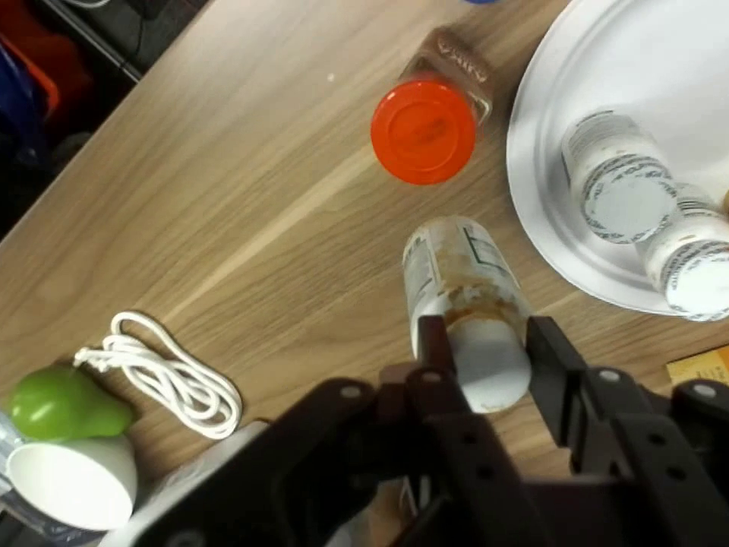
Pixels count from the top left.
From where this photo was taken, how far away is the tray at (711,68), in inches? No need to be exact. roughly 11 inches
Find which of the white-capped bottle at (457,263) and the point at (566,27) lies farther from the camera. the point at (566,27)
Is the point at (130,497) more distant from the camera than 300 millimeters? yes
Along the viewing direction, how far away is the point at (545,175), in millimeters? roughly 319 millimeters
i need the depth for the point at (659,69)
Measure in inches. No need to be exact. roughly 11 inches
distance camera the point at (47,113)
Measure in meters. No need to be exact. roughly 1.27 meters
